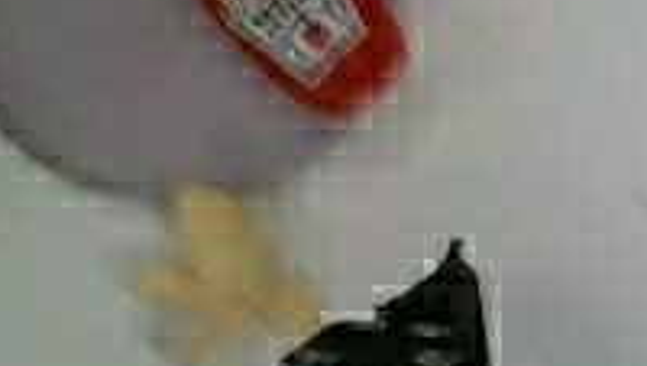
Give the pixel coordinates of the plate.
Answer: (50,50)
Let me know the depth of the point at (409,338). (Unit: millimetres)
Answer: About 132 mm
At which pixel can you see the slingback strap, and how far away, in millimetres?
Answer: No slingback strap in this image
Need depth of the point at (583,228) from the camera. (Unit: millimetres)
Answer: About 545 mm
